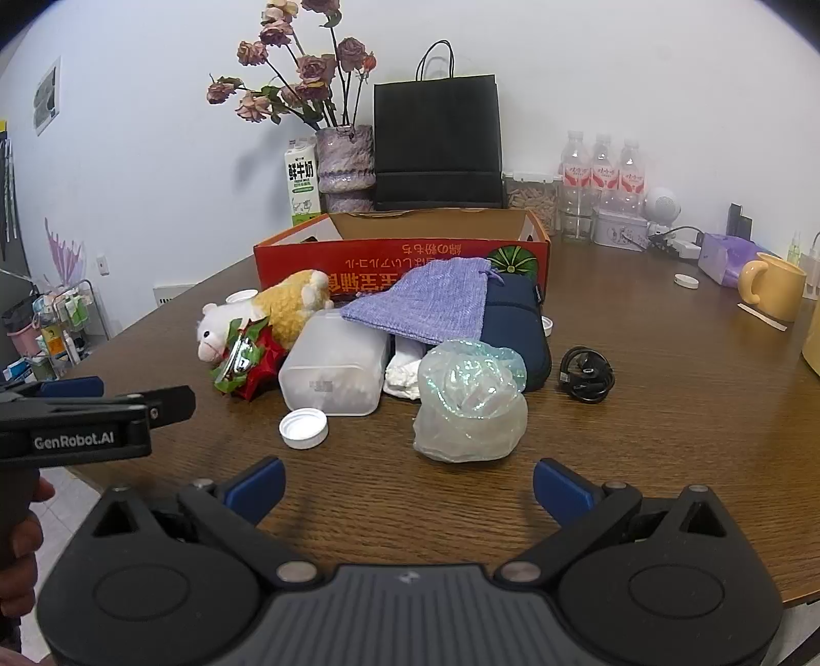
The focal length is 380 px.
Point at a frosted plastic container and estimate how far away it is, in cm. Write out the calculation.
Pixel: (331, 371)
Opposite edges: (288, 355), (384, 371)
Size in the image = sqrt((384 - 288)**2 + (371 - 355)**2) = 97 px
Physical size ~ 6.5 cm
Depth = focal length * physical size / size in the image = 380 * 6.5 / 97 = 25.5 cm
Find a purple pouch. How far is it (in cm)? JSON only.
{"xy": [724, 255], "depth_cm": 44.2}
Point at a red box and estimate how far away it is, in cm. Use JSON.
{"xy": [363, 253], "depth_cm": 38.7}
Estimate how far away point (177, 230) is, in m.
1.058
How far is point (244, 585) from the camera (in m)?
0.049
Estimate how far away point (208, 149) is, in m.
0.881
